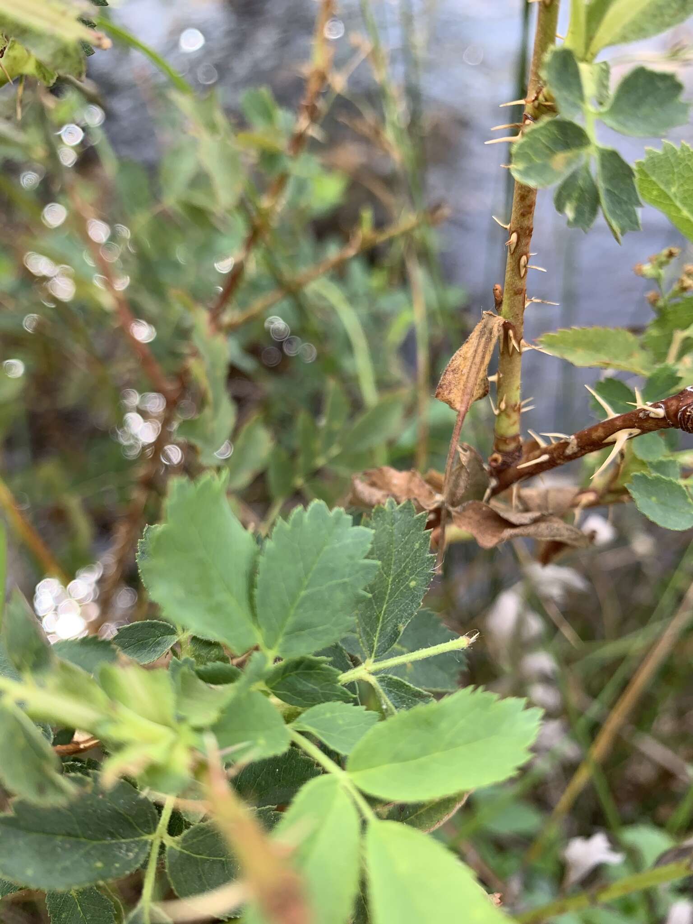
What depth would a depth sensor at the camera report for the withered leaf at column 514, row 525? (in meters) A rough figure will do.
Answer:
0.18 m
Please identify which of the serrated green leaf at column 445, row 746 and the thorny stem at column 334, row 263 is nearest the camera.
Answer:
the serrated green leaf
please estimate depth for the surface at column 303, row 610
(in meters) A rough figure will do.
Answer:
0.15 m
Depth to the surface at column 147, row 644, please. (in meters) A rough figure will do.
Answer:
0.16 m
